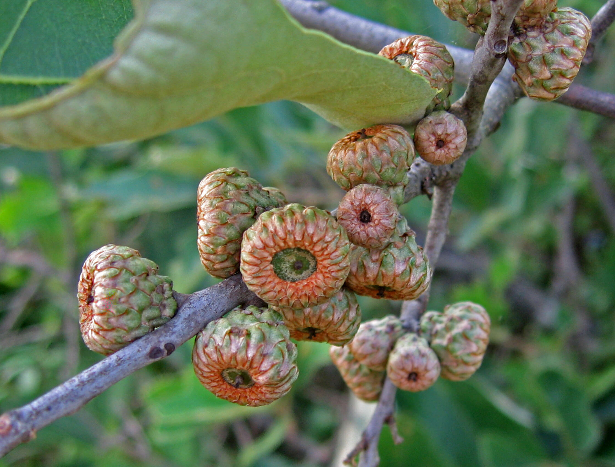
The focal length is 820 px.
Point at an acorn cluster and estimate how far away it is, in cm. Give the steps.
Position in the image: (300, 263)
Edge pixels: (100, 352), (463, 149)
Span in pixels = √((463 − 100)² + (352 − 149)²) = 416 px
Physical span ≈ 5.8 cm
Distance from the camera = focal length × physical span ÷ span in pixels = 820 × 5.8 ÷ 416 = 11.4 cm
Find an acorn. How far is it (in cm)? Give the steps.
Position in the image: (295, 257)
Edge pixels: (241, 264), (349, 249)
Span in pixels = √((349 − 241)² + (264 − 249)²) = 109 px
Physical span ≈ 1.5 cm
Distance from the camera = focal length × physical span ÷ span in pixels = 820 × 1.5 ÷ 109 = 11.3 cm
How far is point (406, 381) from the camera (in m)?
0.131
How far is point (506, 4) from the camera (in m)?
0.103
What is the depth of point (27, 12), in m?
0.109
